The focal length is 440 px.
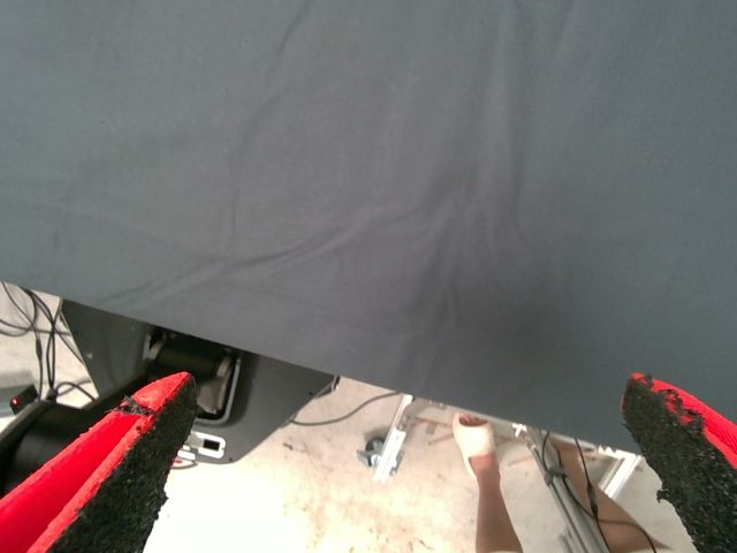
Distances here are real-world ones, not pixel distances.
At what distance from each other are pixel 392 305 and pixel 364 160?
4.28 inches

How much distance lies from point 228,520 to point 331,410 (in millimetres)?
605

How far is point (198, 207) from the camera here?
1.006 feet

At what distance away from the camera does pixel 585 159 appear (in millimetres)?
303

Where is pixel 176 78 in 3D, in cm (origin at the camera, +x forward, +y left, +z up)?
(27.9, 12.6, 12.2)

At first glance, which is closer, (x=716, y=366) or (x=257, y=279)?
(x=257, y=279)

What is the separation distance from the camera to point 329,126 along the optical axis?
11.46 inches

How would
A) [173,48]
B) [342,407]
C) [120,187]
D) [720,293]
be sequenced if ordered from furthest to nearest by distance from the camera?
1. [342,407]
2. [720,293]
3. [120,187]
4. [173,48]

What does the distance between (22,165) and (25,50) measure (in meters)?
0.07

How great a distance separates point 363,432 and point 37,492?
1534 millimetres

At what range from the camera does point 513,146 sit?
0.980ft

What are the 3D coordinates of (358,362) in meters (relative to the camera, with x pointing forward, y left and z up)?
(0.351, 0.013, -0.072)

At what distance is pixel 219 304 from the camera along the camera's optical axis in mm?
331

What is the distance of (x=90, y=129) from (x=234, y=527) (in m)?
1.72

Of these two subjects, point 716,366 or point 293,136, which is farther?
point 716,366

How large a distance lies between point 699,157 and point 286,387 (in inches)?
35.63

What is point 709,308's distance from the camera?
0.34 m

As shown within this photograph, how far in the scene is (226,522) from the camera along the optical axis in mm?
1609

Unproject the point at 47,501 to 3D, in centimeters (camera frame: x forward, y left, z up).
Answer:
(6.2, 4.6, -3.2)

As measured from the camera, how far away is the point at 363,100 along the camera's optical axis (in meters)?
0.29

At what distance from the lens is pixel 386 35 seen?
275 millimetres

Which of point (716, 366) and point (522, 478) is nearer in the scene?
point (716, 366)

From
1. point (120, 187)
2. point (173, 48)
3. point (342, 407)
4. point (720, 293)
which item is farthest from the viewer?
point (342, 407)
